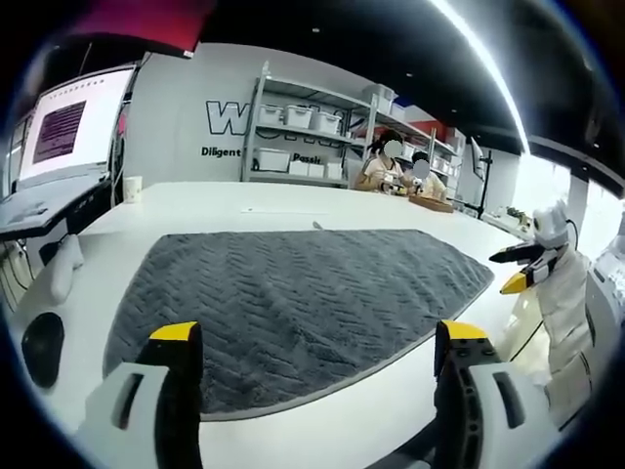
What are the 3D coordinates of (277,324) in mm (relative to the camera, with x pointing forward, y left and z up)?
(193, 39, -92)

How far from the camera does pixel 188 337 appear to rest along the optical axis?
7.7 cm

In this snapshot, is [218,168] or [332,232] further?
[218,168]

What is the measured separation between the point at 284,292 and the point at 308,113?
228.9 centimetres

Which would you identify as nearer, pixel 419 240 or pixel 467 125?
pixel 419 240

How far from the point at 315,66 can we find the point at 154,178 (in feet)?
9.056

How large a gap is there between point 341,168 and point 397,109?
139.5 cm

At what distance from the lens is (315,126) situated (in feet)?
7.323

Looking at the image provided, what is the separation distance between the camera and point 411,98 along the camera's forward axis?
3187 mm

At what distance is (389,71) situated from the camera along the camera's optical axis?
8.009ft

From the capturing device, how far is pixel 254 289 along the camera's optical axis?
240mm

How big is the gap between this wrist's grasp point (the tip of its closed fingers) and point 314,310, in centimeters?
10.6

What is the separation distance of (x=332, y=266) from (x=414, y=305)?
0.470 feet

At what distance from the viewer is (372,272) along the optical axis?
329mm

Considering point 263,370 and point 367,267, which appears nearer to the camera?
point 263,370

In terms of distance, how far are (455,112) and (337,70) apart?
9.146 ft

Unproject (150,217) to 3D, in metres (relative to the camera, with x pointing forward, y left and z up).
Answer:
(0.400, 0.423, 0.043)

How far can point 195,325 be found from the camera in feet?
0.305

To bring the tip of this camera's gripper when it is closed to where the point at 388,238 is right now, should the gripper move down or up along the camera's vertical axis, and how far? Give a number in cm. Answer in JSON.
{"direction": "up", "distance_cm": 3.9}

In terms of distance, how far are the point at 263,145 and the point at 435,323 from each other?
283.1 cm

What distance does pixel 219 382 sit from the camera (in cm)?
11.5

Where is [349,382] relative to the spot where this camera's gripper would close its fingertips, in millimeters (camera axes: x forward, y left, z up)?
(15, -30, -74)

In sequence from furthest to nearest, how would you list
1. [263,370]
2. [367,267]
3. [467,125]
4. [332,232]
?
1. [467,125]
2. [332,232]
3. [367,267]
4. [263,370]

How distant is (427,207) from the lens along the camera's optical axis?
1303mm

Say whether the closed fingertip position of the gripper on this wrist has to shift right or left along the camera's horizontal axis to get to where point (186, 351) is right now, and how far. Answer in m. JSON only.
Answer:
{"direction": "left", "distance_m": 0.056}

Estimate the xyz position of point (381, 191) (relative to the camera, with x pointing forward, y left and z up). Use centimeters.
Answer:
(159.4, -52.3, 35.0)

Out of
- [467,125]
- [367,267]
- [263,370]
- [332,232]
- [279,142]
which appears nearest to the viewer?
[263,370]
